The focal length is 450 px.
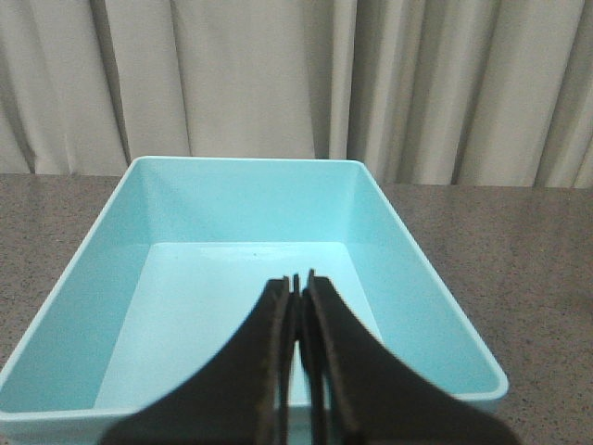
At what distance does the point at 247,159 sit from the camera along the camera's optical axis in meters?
0.477

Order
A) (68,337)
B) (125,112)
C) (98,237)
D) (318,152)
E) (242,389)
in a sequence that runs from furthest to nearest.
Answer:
(318,152) → (125,112) → (98,237) → (68,337) → (242,389)

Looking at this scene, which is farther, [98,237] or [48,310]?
[98,237]

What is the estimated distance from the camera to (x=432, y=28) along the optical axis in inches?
25.43

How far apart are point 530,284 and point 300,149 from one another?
35.0 cm

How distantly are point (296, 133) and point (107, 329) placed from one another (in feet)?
1.306

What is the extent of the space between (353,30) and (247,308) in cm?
40.2

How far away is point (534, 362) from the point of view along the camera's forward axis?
1.250 feet

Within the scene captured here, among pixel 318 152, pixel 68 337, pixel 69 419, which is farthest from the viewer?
pixel 318 152

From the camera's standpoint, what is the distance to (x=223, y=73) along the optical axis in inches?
24.69

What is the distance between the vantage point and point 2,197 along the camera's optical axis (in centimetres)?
60.6

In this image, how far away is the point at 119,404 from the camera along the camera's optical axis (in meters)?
0.318

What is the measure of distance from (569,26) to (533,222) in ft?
0.875

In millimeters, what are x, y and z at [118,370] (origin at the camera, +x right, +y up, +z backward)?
(-136, -127, -346)

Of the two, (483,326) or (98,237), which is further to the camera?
(483,326)

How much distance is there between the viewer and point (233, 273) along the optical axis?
46.8 centimetres

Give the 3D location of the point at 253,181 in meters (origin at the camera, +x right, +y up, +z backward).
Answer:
(-0.047, 0.022, -0.487)

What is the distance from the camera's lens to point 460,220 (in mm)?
617

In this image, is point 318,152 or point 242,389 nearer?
point 242,389

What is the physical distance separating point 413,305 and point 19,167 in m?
0.609

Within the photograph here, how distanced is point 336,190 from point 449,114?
0.277m

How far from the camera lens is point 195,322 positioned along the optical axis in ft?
1.310

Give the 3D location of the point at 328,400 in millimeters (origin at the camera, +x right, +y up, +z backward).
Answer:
(5, -32, -74)
